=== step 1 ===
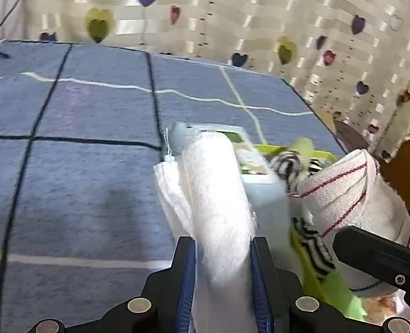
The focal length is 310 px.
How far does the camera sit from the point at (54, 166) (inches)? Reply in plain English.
Looking through the camera, the point at (54, 166) is about 12.1 inches away.
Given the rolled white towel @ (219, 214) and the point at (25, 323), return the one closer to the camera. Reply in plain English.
Between the rolled white towel @ (219, 214) and the point at (25, 323), the one closer to the camera is the rolled white towel @ (219, 214).
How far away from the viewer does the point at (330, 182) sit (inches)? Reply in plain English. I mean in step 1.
The depth of the point at (330, 182) is 5.4 inches.
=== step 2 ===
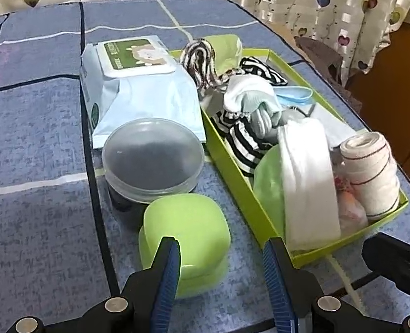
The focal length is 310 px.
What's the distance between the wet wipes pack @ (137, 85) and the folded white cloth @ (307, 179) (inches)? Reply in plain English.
The wet wipes pack @ (137, 85) and the folded white cloth @ (307, 179) are 6.1 inches apart.
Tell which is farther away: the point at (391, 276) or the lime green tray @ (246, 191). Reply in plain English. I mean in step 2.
Comparing the lime green tray @ (246, 191) and the point at (391, 276), the more distant object is the lime green tray @ (246, 191).
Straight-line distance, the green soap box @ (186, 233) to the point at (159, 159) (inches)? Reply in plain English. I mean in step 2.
In the real scene, the green soap box @ (186, 233) and the point at (159, 159) are separated by 2.4 inches, point to point.
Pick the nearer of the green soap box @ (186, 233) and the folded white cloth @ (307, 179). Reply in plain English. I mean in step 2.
From the camera's viewpoint, the closer of the green soap box @ (186, 233) and the folded white cloth @ (307, 179) is the green soap box.
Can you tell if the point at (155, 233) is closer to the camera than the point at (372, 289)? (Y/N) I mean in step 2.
Y
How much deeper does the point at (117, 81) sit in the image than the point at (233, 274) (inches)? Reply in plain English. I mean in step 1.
The depth gap between the point at (233, 274) and the farther point at (117, 81) is 14.5 inches.
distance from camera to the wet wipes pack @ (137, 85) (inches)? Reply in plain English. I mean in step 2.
In camera coordinates, the wet wipes pack @ (137, 85) has a depth of 9.4 inches.
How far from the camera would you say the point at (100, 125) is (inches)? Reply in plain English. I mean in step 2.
The point at (100, 125) has a depth from the camera of 9.4 inches.
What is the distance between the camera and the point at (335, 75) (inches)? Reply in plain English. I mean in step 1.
The estimated depth of the point at (335, 75) from the camera is 34.3 inches.
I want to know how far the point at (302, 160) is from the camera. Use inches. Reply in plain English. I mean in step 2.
From where the picture was taken, the point at (302, 160) is about 9.0 inches away.
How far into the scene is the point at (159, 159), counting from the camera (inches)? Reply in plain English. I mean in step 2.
The estimated depth of the point at (159, 159) from the camera is 8.1 inches.
